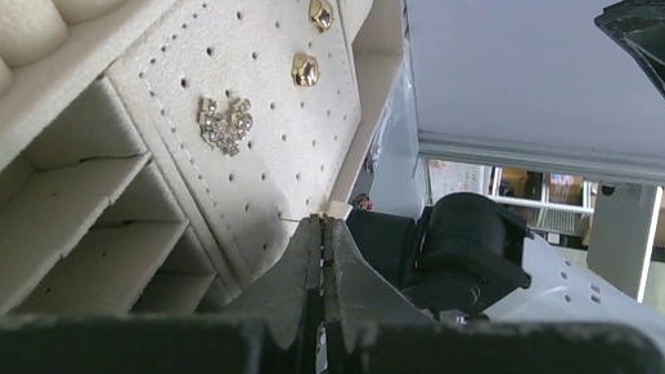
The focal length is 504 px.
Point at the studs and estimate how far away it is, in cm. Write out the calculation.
Location: (303, 70)
Edge pixels: (304, 54), (304, 87)
Apparent span = 87 − 54 = 33 px
True span ≈ 1.0 cm
Depth = focal length × true span ÷ apparent span = 504 × 1.0 ÷ 33 = 15.3 cm
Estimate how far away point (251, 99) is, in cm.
13.3
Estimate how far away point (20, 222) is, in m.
0.095
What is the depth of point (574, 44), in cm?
58.7
